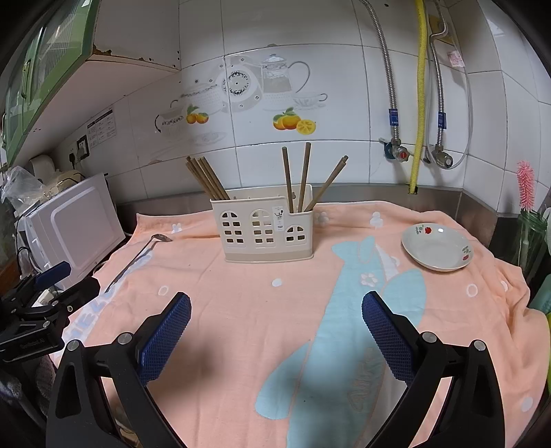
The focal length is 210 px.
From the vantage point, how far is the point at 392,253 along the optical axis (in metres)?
0.417

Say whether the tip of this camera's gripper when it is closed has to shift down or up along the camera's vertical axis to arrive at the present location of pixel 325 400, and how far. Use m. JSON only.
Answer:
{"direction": "down", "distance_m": 0.159}

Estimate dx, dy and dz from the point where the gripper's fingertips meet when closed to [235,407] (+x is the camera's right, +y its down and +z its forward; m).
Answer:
(-0.048, 0.171, 0.059)

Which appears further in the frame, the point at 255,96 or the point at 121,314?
the point at 255,96

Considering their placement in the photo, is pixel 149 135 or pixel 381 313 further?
pixel 149 135

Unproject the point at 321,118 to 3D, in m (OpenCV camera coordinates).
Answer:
(0.107, -0.268, 0.428)

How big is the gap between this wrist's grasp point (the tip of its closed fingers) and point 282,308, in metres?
0.218

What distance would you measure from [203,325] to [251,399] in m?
0.149

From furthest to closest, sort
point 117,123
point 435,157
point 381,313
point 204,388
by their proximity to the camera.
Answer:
point 117,123, point 435,157, point 204,388, point 381,313

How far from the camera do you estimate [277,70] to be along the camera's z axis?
380 millimetres

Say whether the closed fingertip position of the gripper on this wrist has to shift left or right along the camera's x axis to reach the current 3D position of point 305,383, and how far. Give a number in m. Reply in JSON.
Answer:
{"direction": "right", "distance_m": 0.037}

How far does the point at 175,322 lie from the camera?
0.273 ft

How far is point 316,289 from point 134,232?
23.92 inches

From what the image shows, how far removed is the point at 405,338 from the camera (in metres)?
0.062

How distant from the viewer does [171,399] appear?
0.190 meters

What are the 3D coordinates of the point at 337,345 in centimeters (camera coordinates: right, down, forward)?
(8.7, 15.4, 25.6)

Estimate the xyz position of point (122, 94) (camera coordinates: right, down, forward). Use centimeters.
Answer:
(-45.6, -41.9, 40.2)

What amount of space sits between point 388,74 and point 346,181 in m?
0.304

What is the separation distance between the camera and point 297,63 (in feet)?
1.197

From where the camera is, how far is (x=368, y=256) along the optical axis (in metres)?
0.420

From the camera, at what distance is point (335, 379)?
0.211 metres

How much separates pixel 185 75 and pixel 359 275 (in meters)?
0.622

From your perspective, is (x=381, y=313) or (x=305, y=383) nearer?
(x=381, y=313)

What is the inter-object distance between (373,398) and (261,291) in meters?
0.257

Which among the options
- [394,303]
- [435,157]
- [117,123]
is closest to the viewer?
[394,303]

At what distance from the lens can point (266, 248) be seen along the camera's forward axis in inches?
16.79

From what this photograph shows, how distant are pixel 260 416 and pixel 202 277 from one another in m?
0.294
